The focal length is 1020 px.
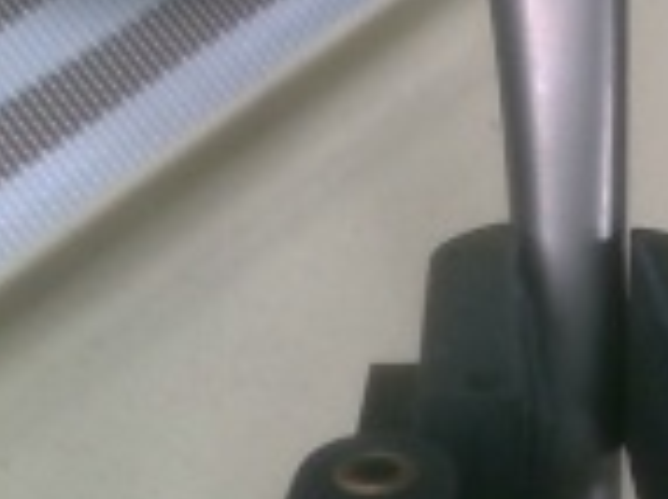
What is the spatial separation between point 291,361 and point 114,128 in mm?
49

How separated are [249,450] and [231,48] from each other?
0.222ft

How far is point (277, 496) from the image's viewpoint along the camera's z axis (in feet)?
0.517

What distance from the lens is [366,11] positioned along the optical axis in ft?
0.530

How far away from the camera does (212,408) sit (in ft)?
0.526

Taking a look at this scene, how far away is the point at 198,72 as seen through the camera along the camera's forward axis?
0.577 feet

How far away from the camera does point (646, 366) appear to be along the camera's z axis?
8.4 centimetres

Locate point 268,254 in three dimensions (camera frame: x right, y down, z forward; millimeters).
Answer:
(-10, 1, 165)

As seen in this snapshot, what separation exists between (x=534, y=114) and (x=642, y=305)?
20 mm

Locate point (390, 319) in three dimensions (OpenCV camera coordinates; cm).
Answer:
(0.9, 1.1, 16.3)

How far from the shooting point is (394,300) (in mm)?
163

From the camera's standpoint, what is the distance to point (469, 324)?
0.267ft

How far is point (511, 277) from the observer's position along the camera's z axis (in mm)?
88

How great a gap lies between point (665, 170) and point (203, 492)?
3.62 inches

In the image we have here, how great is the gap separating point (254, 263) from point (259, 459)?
3.1cm

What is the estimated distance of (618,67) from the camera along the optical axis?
91mm

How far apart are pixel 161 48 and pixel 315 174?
3.5 cm

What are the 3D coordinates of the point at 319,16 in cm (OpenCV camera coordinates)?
(-0.2, -4.0, 17.8)
